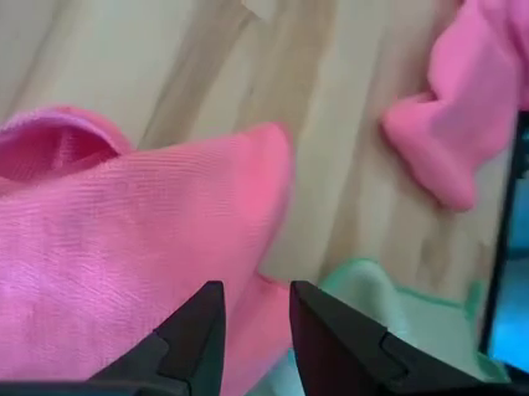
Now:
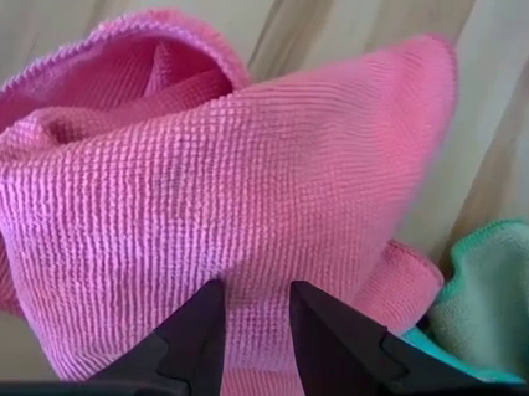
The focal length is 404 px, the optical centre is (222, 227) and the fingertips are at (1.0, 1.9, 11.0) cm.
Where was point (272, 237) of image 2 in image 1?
[157, 263]
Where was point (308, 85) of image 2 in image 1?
[177, 153]
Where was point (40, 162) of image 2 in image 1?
out of view
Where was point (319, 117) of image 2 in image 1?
[187, 175]
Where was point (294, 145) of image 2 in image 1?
[169, 194]
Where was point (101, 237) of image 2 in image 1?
[16, 272]
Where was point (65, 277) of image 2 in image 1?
out of view
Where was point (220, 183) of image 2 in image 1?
[112, 221]
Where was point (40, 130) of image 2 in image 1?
out of view
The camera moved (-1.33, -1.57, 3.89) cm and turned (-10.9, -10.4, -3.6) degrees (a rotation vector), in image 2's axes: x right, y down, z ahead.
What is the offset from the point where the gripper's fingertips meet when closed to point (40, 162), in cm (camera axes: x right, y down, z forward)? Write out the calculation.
Same point in image 1: out of view, so can't triangulate
Depth ≈ 10.4 cm
Right of the camera = (x - centre x) × depth / focal length = (40 - 222) × 10.4 / 404 = -4.7 cm
Down from the camera = (y - centre y) × depth / focal length = (162 - 227) × 10.4 / 404 = -1.7 cm
From the fingertips = (right, down, depth) - fingertips = (-4.7, -1.7, 10.4) - (1.0, 1.9, 11.0) = (-5.7, -3.6, -0.6) cm
If I closed now, would that point be between the fingertips? no
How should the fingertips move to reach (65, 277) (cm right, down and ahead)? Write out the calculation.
Same point in image 1: out of view, so can't triangulate
Depth ≈ 11.2 cm
Right of the camera = (x - centre x) × depth / focal length = (65 - 222) × 11.2 / 404 = -4.4 cm
Down from the camera = (y - centre y) × depth / focal length = (277 - 227) × 11.2 / 404 = 1.4 cm
From the fingertips = (right, down, depth) - fingertips = (-4.4, 1.4, 11.2) - (1.0, 1.9, 11.0) = (-5.4, -0.5, 0.2) cm
If I closed now, would that point be between the fingertips? no
